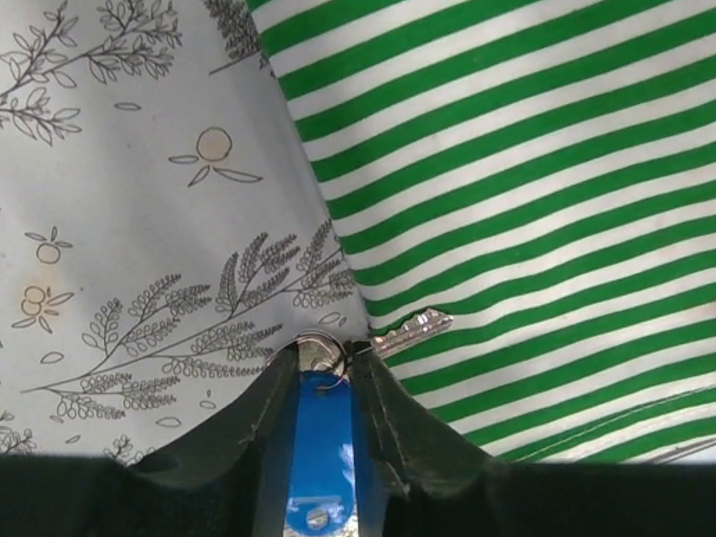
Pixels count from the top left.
The point at <322, 368> is it farther from camera than the point at <201, 57>? yes
What's the z-distance of the point at <287, 151> from the camera? 5.2 in
distance from the point at <82, 269> to the point at <110, 218>? 0.6 in
does the camera sit more than 2 in from the point at <526, 193> yes
is the point at <82, 269> closer than 10 in to the camera yes
